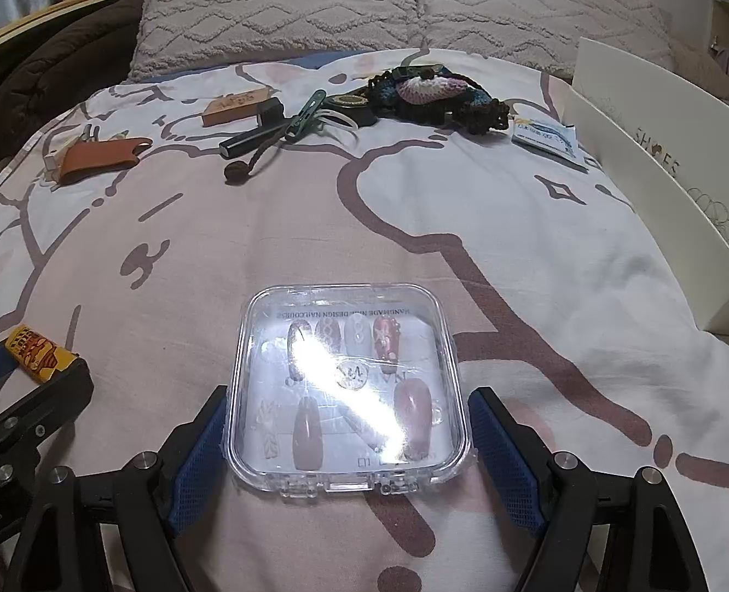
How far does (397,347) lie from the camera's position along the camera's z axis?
0.11 m

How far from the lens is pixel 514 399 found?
0.10 meters

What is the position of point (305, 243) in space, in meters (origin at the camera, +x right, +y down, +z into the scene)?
(-0.028, -0.025, 0.157)

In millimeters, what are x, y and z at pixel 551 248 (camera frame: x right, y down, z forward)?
(95, -25, 152)

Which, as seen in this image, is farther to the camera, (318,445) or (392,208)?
(392,208)

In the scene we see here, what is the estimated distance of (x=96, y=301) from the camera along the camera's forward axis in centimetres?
13.6

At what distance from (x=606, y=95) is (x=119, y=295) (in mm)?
406

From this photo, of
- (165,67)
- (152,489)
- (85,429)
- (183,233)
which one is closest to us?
(152,489)

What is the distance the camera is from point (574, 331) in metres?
0.12

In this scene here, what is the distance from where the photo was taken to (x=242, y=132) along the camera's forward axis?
0.28 meters

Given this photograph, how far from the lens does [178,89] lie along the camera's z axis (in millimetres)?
388

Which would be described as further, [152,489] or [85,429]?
[85,429]

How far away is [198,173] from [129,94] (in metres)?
0.39

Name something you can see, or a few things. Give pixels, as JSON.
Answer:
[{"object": "clear nail box", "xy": [346, 391]}, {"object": "shoe box", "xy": [681, 188]}]

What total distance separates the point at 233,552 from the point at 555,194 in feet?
0.78

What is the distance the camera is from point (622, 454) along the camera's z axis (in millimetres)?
84

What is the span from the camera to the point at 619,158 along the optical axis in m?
0.21

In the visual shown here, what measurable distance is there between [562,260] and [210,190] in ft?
0.70
